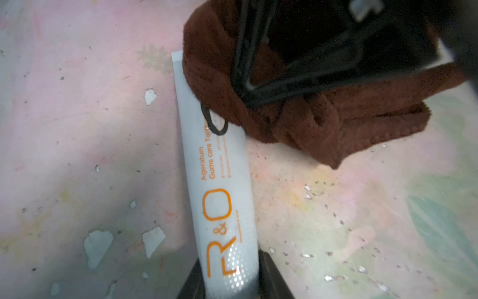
Give the end-effector-frame move to the toothpaste tube near column 219, row 181, all three parts. I need it in mm.
Answer:
You'd move 8 mm left, 39 mm up and 7 mm forward.
